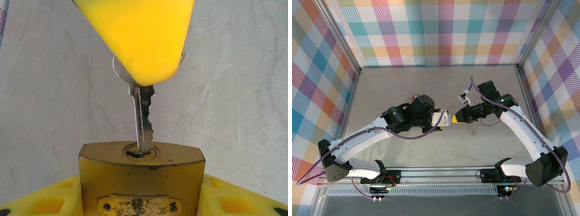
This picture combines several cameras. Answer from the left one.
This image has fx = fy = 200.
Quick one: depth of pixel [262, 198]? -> 6.5 centimeters.
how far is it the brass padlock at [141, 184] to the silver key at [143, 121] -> 2.2 centimeters.
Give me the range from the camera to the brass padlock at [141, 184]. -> 7.0 centimeters.
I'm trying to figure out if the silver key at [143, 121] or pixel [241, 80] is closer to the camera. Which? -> The silver key at [143, 121].
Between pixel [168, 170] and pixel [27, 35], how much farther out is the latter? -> 47.4 centimeters.
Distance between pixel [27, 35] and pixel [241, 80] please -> 54.2 centimeters.
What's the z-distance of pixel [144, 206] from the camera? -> 6.7 centimeters.
